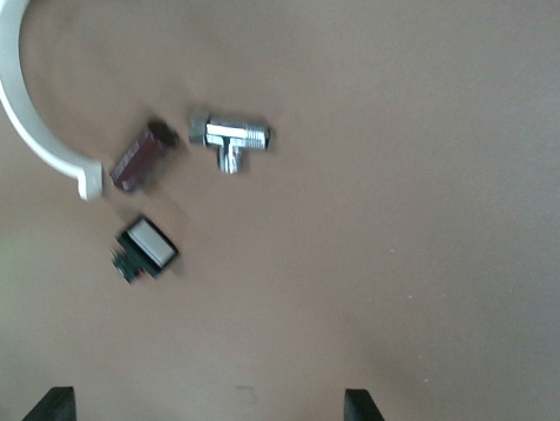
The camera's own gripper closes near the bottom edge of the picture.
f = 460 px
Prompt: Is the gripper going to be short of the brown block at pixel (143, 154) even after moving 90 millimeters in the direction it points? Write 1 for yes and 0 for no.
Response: 1

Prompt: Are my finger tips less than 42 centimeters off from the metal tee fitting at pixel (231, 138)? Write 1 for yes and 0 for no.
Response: 1

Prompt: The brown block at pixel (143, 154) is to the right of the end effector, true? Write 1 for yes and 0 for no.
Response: 0

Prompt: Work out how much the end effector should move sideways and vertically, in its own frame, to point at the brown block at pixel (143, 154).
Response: 63 millimeters left, then 112 millimeters up

